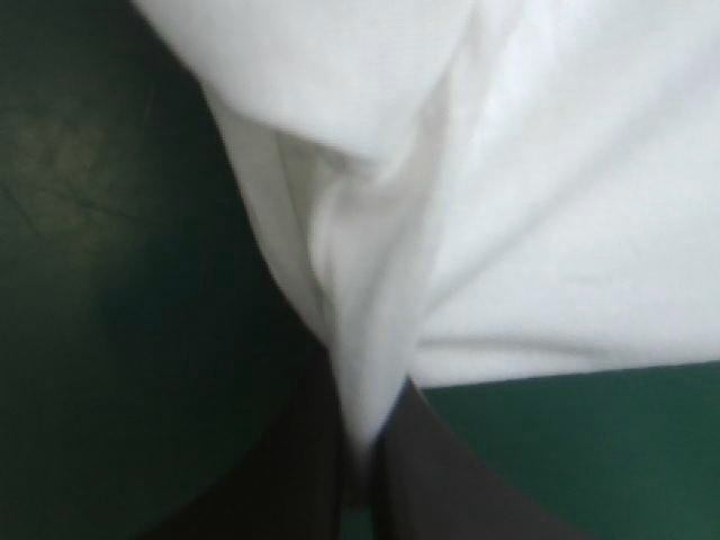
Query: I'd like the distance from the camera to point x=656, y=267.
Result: 127 millimetres
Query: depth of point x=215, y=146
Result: 105 millimetres
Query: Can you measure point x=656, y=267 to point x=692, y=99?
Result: 37 millimetres
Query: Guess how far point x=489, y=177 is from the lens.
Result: 116 millimetres
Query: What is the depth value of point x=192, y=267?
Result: 111 millimetres
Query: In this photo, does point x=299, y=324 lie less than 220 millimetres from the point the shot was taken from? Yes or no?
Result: yes
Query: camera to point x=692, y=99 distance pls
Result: 119 millimetres
